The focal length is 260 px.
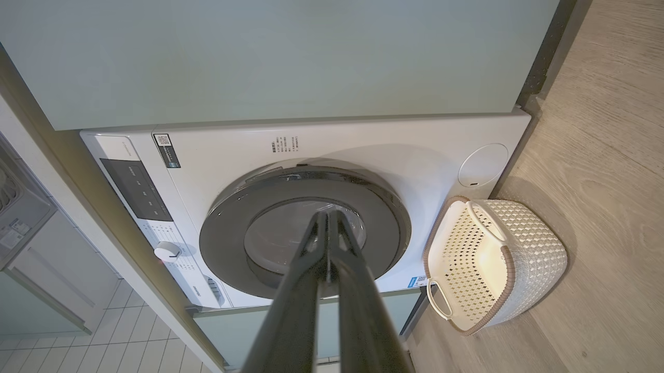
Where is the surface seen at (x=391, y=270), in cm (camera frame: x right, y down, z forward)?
(18.5, 25.1, 75.2)

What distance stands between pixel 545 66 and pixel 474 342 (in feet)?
2.471

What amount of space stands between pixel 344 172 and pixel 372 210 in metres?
0.116

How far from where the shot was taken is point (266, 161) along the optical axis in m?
0.451

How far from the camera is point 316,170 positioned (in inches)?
17.29

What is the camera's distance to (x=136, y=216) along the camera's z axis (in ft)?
1.643

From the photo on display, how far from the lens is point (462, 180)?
0.557 metres

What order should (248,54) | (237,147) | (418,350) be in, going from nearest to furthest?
1. (248,54)
2. (237,147)
3. (418,350)

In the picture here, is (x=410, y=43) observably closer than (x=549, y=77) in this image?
Yes

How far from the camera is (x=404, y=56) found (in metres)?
0.377

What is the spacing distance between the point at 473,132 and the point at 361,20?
0.982ft

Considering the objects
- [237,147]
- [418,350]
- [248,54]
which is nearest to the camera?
[248,54]

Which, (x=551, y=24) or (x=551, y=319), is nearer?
(x=551, y=24)

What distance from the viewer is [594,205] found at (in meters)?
0.400

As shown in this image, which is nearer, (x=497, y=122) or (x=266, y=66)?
(x=266, y=66)

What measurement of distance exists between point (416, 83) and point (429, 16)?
9.3cm

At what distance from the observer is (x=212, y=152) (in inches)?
16.67

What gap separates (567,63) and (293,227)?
2.053ft

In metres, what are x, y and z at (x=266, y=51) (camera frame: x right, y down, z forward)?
(-0.088, -0.188, 0.346)

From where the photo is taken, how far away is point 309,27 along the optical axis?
1.105 feet

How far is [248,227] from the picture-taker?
53.8 centimetres

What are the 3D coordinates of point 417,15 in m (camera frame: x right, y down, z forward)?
(0.124, -0.242, 0.346)

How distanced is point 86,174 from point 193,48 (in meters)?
0.331
